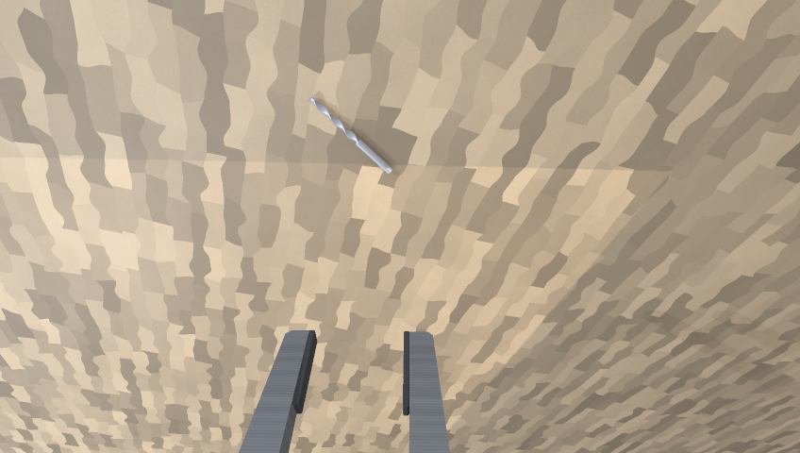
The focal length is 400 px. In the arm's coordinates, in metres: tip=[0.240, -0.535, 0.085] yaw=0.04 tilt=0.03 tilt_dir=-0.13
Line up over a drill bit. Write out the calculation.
Drill bit: pixel (353, 137)
Where the gripper would land: (374, 154)
Error right in the picture ≈ -0.009 m
Error up in the picture ≈ 0.008 m
Picture right, in the arm's axes = (cos(yaw), sin(yaw)) = (cos(0.04), sin(0.04)) = (0.999, 0.040)
Picture up, in the arm's axes = (-sin(yaw), cos(yaw)) = (-0.040, 0.999)
Move = error right * picture right + error up * picture up = -0.009 * (0.999, 0.040) + 0.008 * (-0.040, 0.999) = (-0.009, 0.008) m
Goal = tip + move = (0.240, -0.535) + (-0.009, 0.008) = (0.231, -0.527) m
Distance to move = sqrt((-0.009)^2 + 0.008^2) = 0.012 m
Lined up already (within 0.02 m)? 0.012 < 0.02, so yes
